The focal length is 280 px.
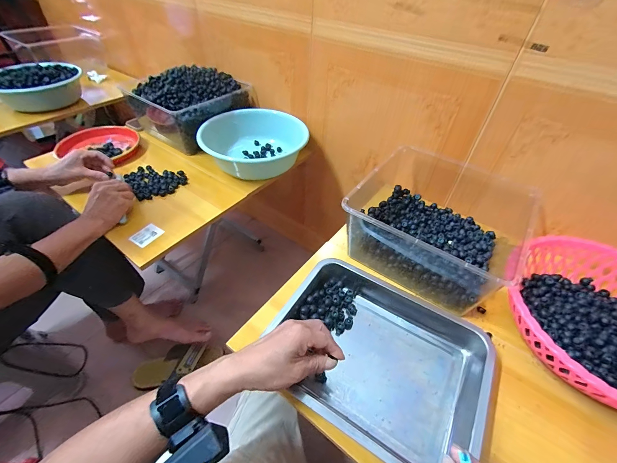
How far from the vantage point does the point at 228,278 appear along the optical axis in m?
1.18

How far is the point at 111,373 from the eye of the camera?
100.0 centimetres

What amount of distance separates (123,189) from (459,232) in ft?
2.56

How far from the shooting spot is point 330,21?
26.80 inches

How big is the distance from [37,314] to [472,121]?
3.560 ft

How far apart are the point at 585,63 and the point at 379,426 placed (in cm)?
65.2

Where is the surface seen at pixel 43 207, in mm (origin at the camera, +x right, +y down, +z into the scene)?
(-634, -58, 679)

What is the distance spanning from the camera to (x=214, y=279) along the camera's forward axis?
1.15 meters

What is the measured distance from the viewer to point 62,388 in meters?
0.80

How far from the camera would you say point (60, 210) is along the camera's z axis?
2.394 feet

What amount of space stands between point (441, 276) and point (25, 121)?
1525mm

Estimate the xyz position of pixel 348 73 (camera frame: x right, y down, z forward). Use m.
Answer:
(0.102, -0.402, 0.720)

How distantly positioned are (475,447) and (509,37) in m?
0.64

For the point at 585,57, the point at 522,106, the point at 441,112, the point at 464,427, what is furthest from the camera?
the point at 441,112

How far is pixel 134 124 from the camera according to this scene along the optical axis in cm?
105.1

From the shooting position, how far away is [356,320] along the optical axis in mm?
508

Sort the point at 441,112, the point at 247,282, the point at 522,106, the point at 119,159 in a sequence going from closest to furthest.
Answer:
the point at 522,106
the point at 441,112
the point at 119,159
the point at 247,282

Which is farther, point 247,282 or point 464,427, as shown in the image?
point 247,282

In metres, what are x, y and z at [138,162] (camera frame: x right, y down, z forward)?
(-0.522, -0.212, 0.873)

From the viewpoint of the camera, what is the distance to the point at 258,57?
89.1 centimetres

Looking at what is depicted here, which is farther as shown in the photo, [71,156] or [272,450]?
[71,156]

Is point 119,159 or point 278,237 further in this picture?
point 278,237

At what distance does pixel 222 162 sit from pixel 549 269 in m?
0.81
